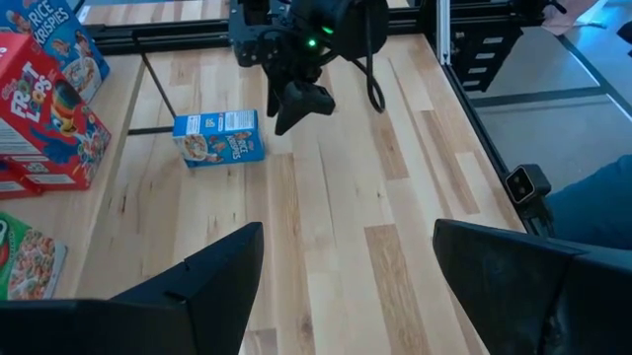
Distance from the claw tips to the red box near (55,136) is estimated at 11.4 inches.
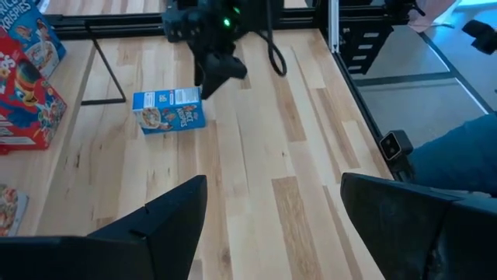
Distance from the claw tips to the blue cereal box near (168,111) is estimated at 15.3 inches.
